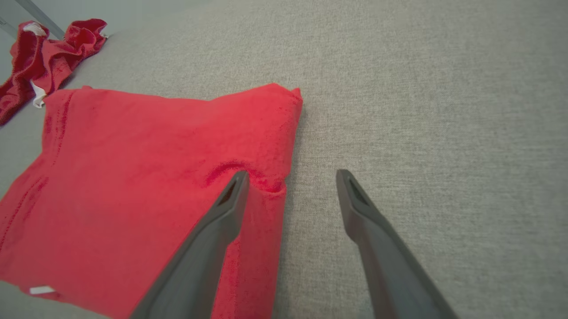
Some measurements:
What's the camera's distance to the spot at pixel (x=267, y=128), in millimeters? 138 millimeters
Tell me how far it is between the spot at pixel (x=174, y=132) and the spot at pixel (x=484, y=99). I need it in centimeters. 21.1 centimeters
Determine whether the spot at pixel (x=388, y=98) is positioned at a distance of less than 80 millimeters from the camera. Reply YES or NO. NO
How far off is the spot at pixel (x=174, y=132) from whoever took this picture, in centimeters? 16.5 centimeters
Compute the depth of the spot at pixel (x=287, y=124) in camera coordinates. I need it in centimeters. 14.0 centimeters
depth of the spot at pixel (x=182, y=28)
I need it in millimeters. 297 millimeters
